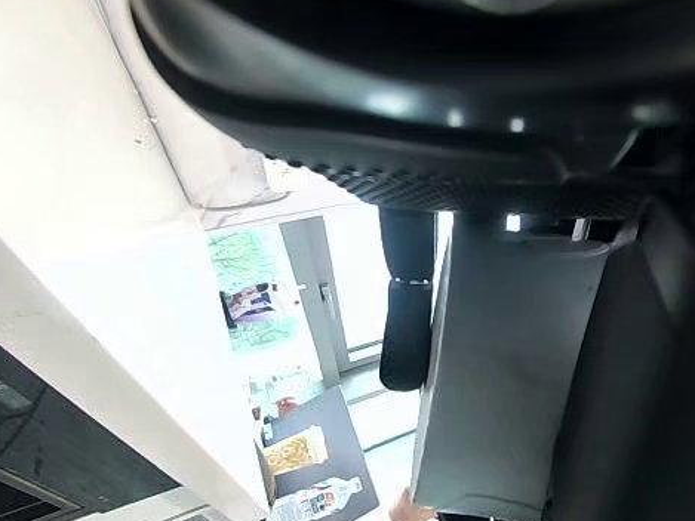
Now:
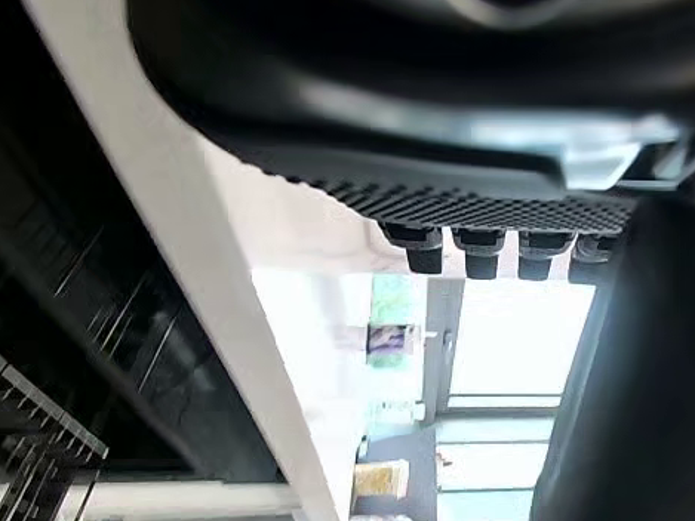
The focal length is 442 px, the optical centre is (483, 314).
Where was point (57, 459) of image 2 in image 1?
out of view
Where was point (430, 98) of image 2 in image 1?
moved
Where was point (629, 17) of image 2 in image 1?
on the gripper
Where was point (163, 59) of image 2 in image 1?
on the gripper
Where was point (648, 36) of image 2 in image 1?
on the gripper
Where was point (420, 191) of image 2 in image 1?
on the gripper
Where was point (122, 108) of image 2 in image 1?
out of view
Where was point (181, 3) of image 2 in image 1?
on the gripper
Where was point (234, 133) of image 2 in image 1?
on the gripper
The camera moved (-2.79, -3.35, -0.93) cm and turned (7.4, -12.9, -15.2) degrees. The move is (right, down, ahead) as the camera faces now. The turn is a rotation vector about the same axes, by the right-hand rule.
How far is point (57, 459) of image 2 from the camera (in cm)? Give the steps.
In image 1: out of view, so can't triangulate
Estimated depth ≈ 46.6 cm
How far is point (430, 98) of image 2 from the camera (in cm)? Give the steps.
In image 1: it moved, so can't triangulate
Estimated depth ≈ 4.6 cm
